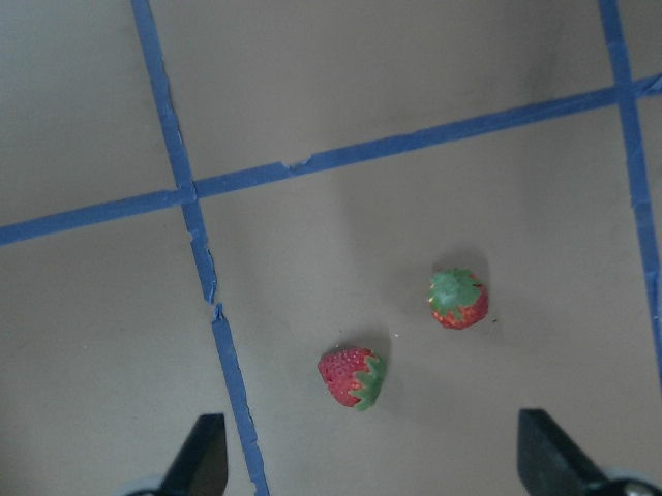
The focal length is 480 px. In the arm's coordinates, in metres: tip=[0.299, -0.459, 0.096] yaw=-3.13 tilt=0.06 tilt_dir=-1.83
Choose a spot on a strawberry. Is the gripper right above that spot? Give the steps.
Strawberry: pixel (353, 372)
Spot straight below the gripper: (354, 349)
Offset right in the picture ~ -0.001 m
Offset up in the picture ~ -0.010 m
Picture right, in the arm's axes = (cos(yaw), sin(yaw)) = (cos(-3.13), sin(-3.13)) = (-1.000, -0.012)
Picture up, in the arm's axes = (-sin(yaw), cos(yaw)) = (0.012, -1.000)
Move = offset right * picture right + offset up * picture up = -0.001 * (-1.000, -0.012) + (-0.010) * (0.012, -1.000) = (0.001, 0.010) m
New position = tip + move = (0.299, -0.459) + (0.001, 0.010) = (0.300, -0.449) m
Length of the move = sqrt(0.001**2 + 0.010**2) = 0.010 m
Lined up (within 0.02 m)? 0.010 < 0.02, so yes
